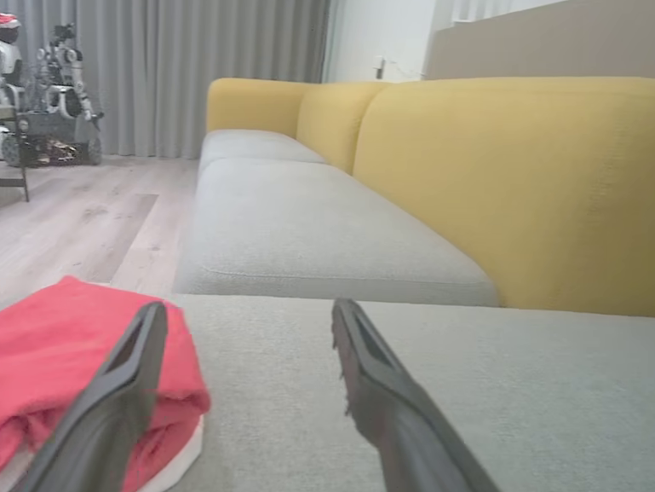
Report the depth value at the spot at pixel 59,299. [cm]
approx. 24.8 centimeters

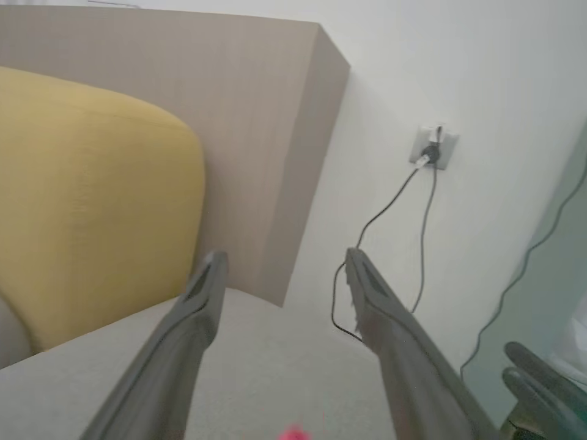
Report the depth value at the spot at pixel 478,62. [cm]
approx. 68.3 centimeters

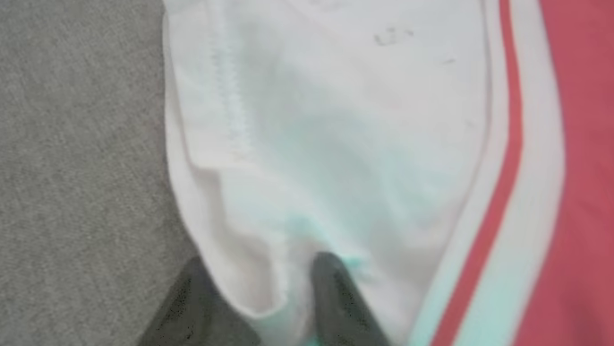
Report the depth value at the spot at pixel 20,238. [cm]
approx. 10.0 centimeters

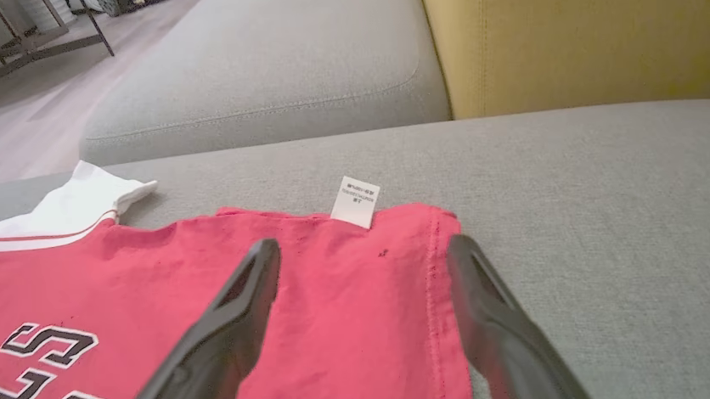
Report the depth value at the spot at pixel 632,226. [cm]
approx. 24.7 centimeters

